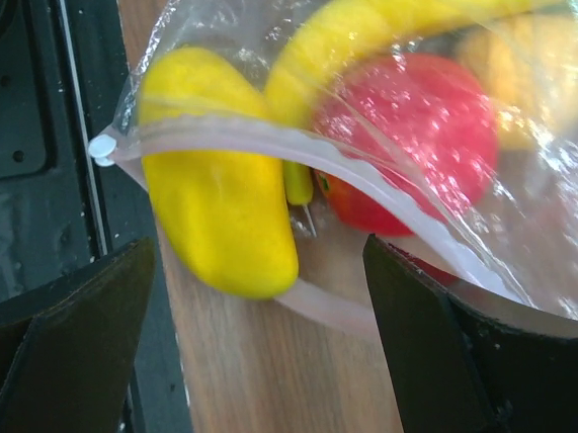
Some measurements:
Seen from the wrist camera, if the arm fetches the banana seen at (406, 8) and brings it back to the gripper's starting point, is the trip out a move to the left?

no

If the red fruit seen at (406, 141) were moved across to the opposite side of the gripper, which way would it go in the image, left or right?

left

